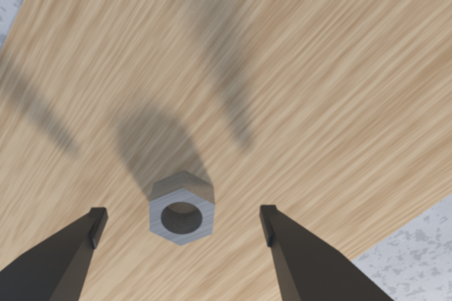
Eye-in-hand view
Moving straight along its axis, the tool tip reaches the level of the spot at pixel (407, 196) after 0.015 m.
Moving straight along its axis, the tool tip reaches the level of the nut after 0.006 m.
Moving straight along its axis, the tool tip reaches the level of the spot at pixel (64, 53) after 0.016 m.
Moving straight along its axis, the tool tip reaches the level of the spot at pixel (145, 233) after 0.013 m.
